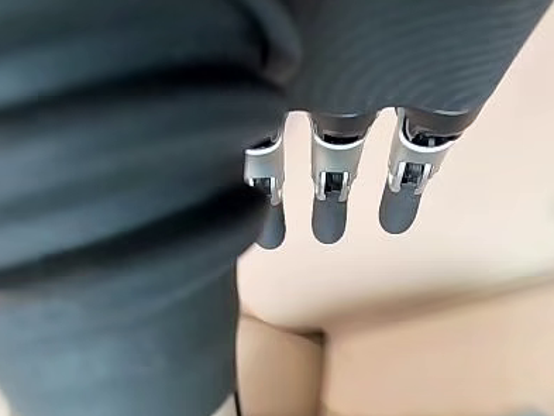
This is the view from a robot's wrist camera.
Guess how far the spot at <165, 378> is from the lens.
5.9 cm, roughly.
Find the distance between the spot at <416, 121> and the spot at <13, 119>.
roughly 9.8 cm
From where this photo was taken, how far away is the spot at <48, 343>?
About 5.3 cm.
